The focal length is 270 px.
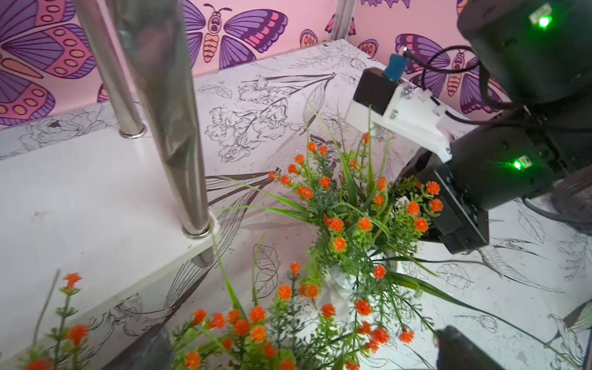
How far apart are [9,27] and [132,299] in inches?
14.96

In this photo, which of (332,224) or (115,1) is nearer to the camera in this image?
(115,1)

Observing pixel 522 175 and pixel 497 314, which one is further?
pixel 497 314

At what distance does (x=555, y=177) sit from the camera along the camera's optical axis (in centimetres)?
16.7

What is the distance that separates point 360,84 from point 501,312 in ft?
1.065

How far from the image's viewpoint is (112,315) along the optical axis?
27.2 cm

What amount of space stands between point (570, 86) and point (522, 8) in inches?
1.90

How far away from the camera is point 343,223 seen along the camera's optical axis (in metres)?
0.194

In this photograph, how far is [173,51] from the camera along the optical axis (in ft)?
0.498

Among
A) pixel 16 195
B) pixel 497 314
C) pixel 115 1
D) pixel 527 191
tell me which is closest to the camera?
pixel 115 1

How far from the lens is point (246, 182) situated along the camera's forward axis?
40.0cm

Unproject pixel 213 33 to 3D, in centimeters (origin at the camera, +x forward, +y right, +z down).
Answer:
(55.1, -16.6, -28.4)

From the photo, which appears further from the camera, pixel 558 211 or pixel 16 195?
pixel 558 211

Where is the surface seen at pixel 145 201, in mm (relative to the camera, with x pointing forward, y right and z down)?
(280, -153, 15)

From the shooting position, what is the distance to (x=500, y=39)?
133 mm

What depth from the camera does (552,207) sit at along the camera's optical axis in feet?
1.501

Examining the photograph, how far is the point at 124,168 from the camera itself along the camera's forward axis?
0.992 feet

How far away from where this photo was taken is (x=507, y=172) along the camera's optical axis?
17.5 cm

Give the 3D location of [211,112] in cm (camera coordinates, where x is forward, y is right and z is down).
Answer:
(48.9, -15.0, -12.1)

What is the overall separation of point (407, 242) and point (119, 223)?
0.259 metres

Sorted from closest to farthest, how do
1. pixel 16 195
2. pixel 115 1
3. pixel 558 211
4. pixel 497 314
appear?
pixel 115 1
pixel 16 195
pixel 497 314
pixel 558 211

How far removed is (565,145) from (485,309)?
0.252 m

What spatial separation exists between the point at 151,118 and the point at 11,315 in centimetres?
17.9
